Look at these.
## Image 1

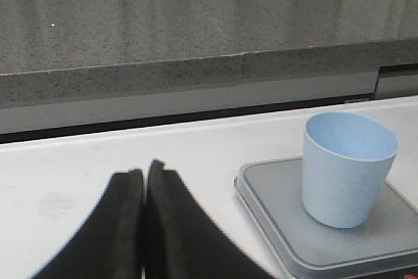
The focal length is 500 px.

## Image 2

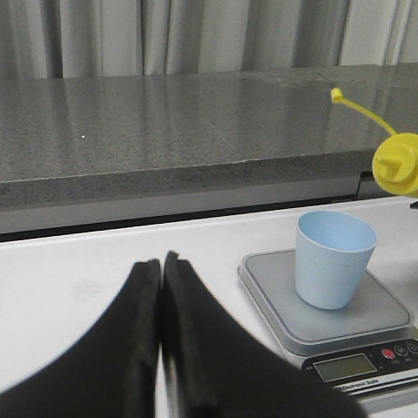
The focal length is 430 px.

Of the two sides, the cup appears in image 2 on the right.
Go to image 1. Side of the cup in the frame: right.
